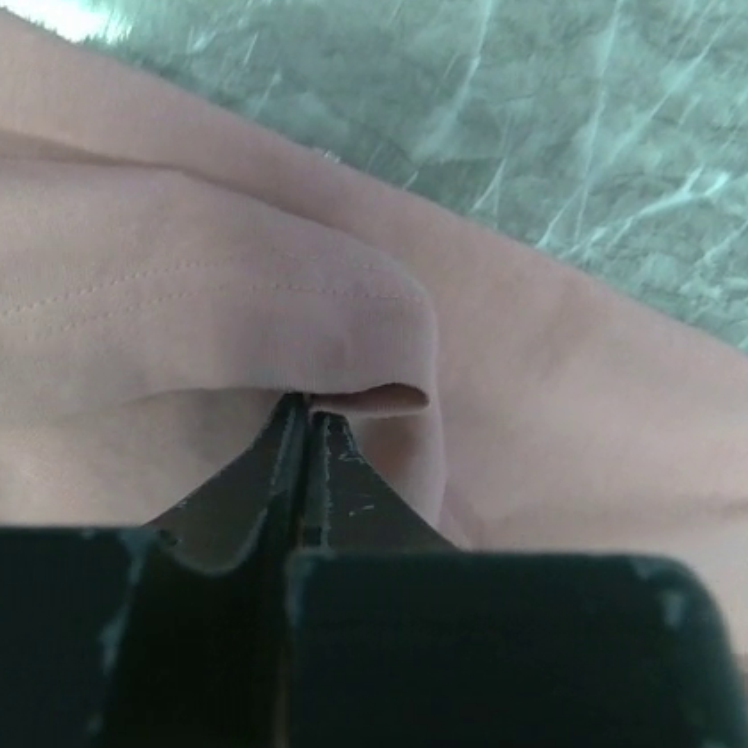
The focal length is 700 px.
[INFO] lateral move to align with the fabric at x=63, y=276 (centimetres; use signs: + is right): -5
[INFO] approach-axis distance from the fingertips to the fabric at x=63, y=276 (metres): 0.01
